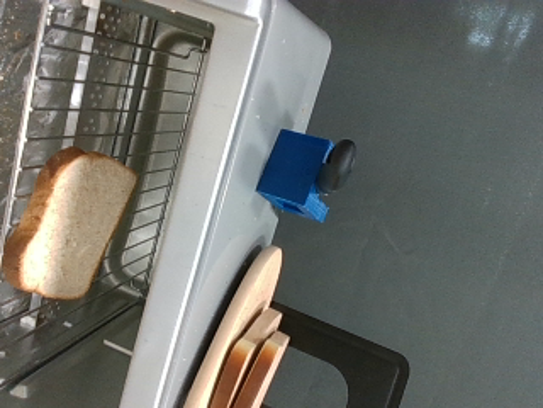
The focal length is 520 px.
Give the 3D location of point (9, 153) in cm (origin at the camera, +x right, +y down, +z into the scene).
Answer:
(-19.7, -3.5, 38.1)

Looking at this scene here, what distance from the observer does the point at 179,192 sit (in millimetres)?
299

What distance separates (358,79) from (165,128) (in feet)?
0.745

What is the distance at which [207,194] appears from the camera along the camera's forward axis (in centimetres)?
29.7

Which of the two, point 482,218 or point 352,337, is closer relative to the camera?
point 352,337

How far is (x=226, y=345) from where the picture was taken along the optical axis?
365mm

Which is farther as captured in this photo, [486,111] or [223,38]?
[486,111]

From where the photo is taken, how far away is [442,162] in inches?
22.67

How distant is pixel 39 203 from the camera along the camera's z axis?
1.036 feet

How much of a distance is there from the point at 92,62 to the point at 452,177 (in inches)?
15.09

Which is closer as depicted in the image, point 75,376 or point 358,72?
point 75,376

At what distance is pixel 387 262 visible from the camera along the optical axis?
605 millimetres

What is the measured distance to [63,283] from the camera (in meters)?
0.357

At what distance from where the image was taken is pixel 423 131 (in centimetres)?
57.8

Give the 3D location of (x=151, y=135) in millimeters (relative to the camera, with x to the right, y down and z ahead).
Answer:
(-128, -67, 520)

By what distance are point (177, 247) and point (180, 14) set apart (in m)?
0.130

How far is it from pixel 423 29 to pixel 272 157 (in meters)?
0.295

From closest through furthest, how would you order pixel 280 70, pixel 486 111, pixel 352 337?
pixel 280 70
pixel 352 337
pixel 486 111

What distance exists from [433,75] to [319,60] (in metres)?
0.200

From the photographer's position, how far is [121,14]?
0.415 m

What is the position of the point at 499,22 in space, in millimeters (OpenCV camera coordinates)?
(228, -185, 543)

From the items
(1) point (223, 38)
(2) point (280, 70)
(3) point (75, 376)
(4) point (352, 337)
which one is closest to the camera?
(1) point (223, 38)

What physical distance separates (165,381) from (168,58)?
0.994 feet
